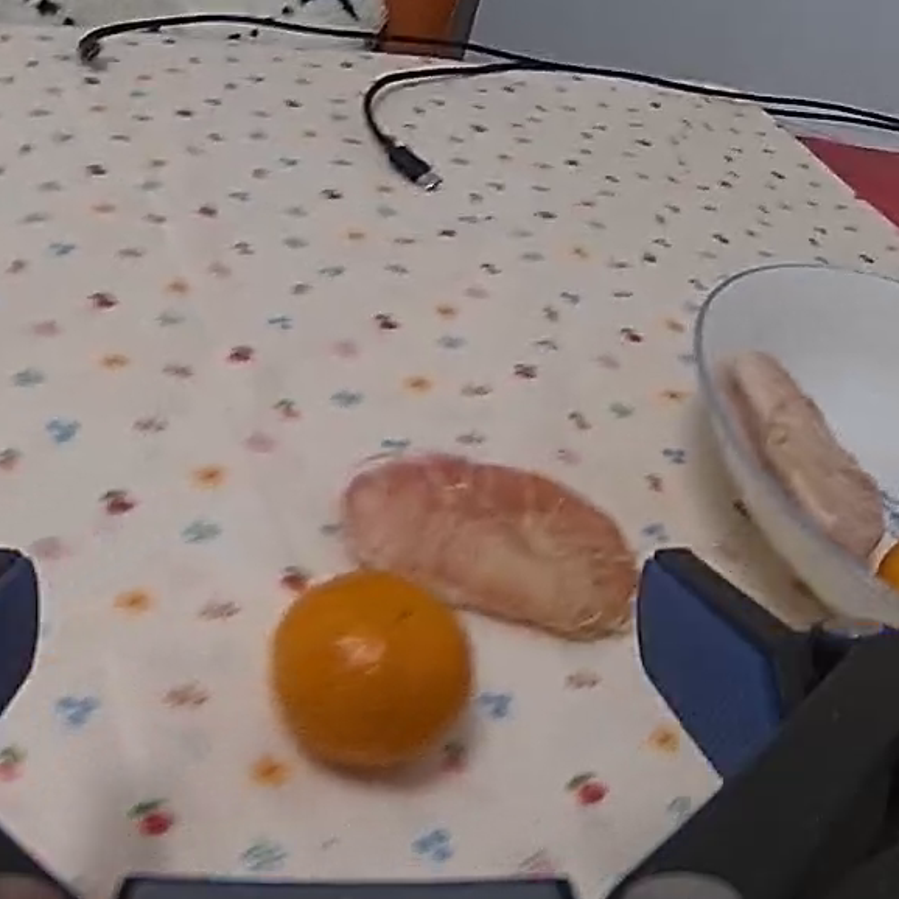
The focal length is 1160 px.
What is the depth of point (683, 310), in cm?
41.6
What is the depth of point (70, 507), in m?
0.259
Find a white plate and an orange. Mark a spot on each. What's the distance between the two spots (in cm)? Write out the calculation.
White plate: at (896, 366), depth ≈ 37.5 cm
Orange: at (369, 661), depth ≈ 20.2 cm
Difference across the image ≈ 19.4 cm
Depth difference = 37.5 - 20.2 = 17.3 cm
Straight-line distance = √(difference across the image² + depth difference²) = √(19.4² + 17.3²) = 26.0 cm
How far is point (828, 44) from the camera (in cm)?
121.2
